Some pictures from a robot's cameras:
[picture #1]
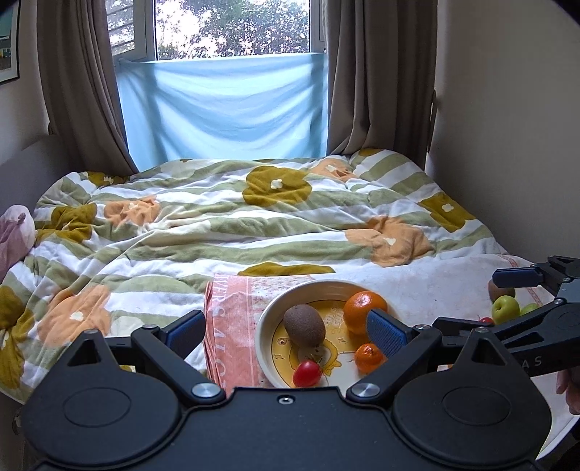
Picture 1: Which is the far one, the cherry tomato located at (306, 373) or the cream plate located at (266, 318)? The cream plate.
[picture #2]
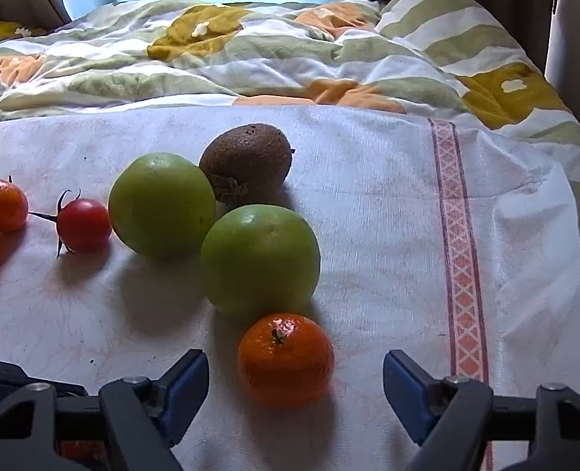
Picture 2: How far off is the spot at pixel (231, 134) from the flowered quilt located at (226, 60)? 65.5 cm.
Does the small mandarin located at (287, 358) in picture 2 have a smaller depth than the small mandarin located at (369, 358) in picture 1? Yes.
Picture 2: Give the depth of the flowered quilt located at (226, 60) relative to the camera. 82.8 cm.
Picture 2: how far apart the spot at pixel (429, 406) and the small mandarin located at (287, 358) 6.9 cm.
